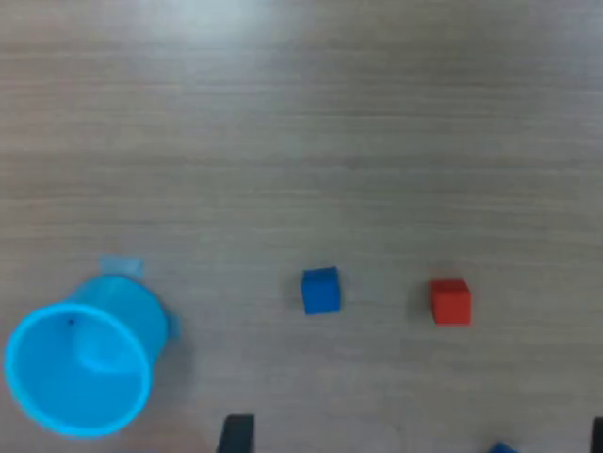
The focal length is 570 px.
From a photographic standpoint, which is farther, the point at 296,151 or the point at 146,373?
the point at 296,151

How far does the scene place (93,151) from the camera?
1.398ft

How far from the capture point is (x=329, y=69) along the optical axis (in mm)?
402

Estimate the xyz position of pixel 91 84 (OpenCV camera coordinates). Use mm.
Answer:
(-148, -102, 413)

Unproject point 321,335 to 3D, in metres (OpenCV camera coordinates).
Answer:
(0.017, 0.085, 0.459)

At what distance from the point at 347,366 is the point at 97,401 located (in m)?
0.192

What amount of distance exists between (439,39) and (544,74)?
75mm

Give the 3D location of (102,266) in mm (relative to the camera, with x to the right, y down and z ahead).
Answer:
(-155, 30, 451)

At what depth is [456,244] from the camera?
1.419 feet

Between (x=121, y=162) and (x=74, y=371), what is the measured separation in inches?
6.51

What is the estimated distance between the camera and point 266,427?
0.484 metres

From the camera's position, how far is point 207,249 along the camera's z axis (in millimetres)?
444

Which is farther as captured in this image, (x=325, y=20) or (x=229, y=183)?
(x=229, y=183)

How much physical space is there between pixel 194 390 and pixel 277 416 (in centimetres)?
7.2

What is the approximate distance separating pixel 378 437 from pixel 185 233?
232mm

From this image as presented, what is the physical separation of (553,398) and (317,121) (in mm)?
289

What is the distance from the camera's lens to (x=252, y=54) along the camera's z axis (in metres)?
0.402

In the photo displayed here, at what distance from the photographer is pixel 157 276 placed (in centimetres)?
45.2

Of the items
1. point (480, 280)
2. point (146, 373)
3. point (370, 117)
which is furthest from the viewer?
point (480, 280)

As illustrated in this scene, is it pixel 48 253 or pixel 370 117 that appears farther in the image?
pixel 48 253

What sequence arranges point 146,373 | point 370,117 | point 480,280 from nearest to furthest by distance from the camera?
point 146,373 < point 370,117 < point 480,280

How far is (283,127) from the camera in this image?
1.360 feet

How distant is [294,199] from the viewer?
1.408ft
